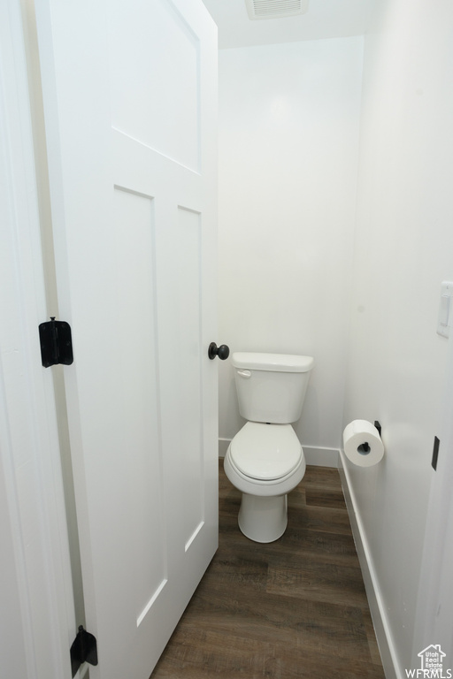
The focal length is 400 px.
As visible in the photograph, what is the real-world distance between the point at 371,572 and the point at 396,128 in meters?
1.59

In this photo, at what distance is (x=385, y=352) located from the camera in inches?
55.3

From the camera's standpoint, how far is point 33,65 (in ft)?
2.37

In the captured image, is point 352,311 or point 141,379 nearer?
point 141,379

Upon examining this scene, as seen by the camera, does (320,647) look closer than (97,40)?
No

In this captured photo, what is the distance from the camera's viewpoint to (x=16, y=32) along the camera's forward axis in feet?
2.17

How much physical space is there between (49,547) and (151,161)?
91 cm

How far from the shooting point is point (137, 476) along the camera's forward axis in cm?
105

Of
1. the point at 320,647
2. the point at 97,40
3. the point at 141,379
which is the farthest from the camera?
the point at 320,647

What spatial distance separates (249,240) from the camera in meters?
2.30

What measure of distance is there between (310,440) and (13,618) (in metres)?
1.93

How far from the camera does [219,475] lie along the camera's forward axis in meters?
2.44

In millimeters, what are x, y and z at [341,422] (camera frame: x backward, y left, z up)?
(-2396, -690, -498)

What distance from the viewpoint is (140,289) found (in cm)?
100

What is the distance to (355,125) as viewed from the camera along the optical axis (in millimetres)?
2086

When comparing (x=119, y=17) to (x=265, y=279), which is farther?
(x=265, y=279)

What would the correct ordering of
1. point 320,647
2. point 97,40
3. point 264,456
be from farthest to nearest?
1. point 264,456
2. point 320,647
3. point 97,40

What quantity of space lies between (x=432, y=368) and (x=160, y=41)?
1.07 meters

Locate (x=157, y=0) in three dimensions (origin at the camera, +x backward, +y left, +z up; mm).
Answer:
(-996, 172, 849)

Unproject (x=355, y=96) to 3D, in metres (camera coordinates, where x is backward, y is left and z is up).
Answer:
(-2.06, -0.67, 1.26)

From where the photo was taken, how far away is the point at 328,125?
211cm

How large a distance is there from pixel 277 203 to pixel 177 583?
1.87 meters

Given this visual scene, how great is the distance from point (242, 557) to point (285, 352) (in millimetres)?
1108
